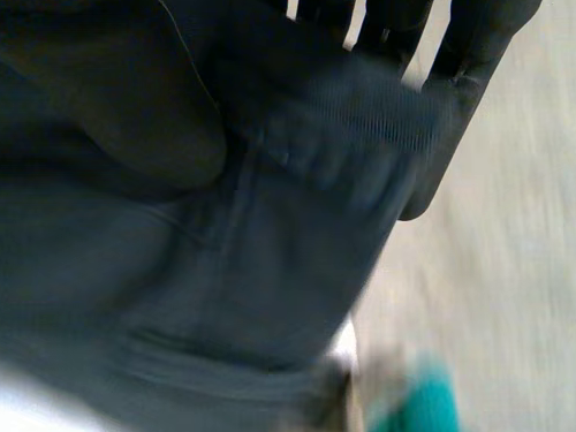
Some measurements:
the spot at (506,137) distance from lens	54.5 cm
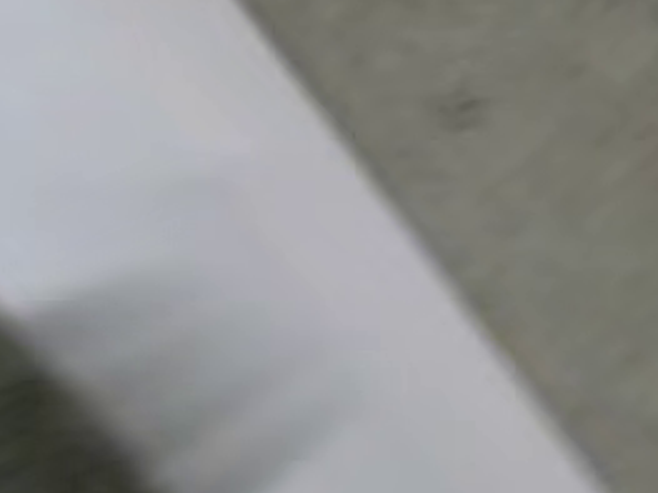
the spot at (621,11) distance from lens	54.7 cm
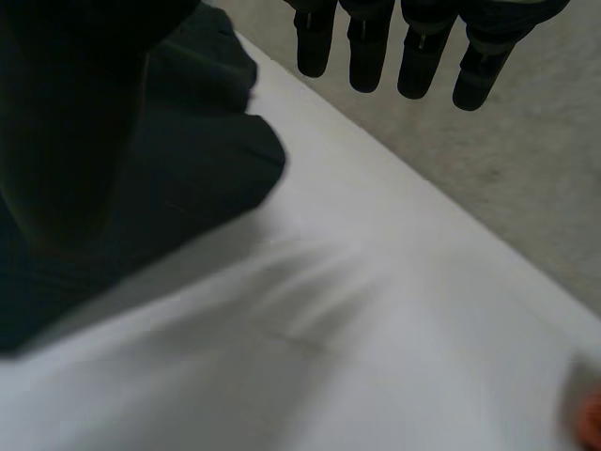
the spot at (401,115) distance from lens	67.3 cm
